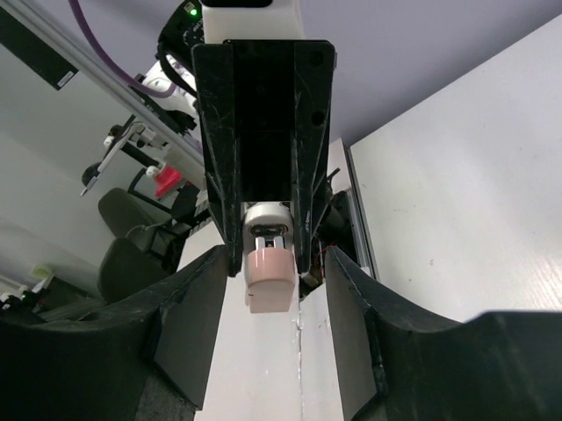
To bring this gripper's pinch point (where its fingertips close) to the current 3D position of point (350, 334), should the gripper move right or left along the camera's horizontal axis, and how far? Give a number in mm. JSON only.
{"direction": "right", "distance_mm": 21}

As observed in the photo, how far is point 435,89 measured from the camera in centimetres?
77.9

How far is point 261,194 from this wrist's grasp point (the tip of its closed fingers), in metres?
0.05

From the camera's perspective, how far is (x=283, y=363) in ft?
1.86

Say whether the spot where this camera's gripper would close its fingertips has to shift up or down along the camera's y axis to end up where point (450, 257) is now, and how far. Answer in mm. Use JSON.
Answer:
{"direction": "down", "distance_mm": 51}

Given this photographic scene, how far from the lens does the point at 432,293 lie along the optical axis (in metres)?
0.47

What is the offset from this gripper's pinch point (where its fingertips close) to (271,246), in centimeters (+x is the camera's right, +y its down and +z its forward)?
(-0.2, 0.0, 1.6)

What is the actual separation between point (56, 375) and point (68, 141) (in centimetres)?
273.7

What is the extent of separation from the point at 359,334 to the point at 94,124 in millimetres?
2572

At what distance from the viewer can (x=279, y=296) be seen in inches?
6.48

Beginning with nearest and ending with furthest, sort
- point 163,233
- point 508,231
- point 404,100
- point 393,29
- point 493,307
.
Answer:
point 493,307 < point 508,231 < point 393,29 < point 404,100 < point 163,233

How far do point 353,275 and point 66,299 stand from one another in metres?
3.05

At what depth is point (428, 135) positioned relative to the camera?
66.4 centimetres

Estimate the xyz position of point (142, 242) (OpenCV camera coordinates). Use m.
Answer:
(-1.082, 0.255, 2.544)

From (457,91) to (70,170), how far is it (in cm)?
260.4

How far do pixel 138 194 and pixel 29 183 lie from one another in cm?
102.2

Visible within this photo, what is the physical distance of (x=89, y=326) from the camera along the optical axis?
0.199 ft

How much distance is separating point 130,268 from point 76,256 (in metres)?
1.22

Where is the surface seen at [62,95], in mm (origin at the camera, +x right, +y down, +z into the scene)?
(-1398, -699, 2107)

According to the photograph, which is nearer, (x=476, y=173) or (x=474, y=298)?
(x=474, y=298)

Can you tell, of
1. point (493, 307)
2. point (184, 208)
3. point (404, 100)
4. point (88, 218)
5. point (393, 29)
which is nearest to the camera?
point (493, 307)

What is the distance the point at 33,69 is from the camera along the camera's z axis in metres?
0.82

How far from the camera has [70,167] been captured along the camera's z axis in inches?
96.33

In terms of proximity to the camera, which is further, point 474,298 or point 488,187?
point 488,187

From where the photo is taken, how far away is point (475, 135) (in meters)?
0.59

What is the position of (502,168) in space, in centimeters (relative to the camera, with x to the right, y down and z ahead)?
(32.1, -5.9, 51.2)

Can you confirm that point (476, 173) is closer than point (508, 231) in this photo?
No
